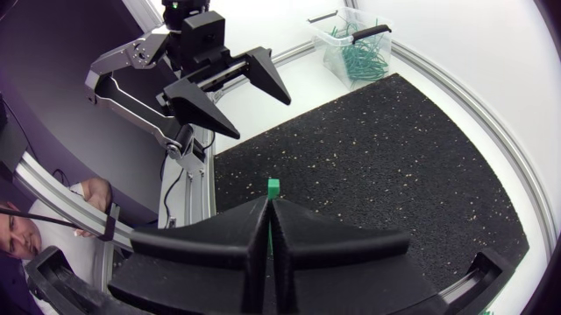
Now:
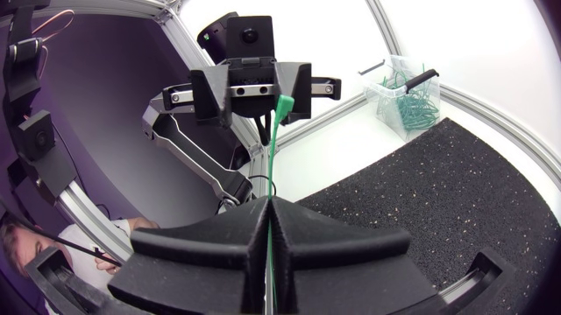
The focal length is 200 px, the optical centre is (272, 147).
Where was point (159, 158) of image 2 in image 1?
[108, 113]
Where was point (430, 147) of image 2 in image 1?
[375, 98]
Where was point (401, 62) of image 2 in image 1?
[355, 15]
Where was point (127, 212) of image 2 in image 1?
[82, 174]
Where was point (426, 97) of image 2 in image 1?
[376, 50]
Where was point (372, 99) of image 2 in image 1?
[321, 47]
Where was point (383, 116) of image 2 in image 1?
[329, 64]
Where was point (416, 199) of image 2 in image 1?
[356, 146]
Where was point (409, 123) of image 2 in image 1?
[355, 73]
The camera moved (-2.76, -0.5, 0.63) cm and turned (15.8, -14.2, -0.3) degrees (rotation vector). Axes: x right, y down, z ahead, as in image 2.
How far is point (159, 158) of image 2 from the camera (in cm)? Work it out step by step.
In image 1: (108, 113)
Lens distortion: too large to triangulate
Estimated depth ≈ 151.9 cm
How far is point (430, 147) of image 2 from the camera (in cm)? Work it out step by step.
In image 1: (375, 98)
Lens distortion: too large to triangulate
Estimated depth ≈ 38.0 cm
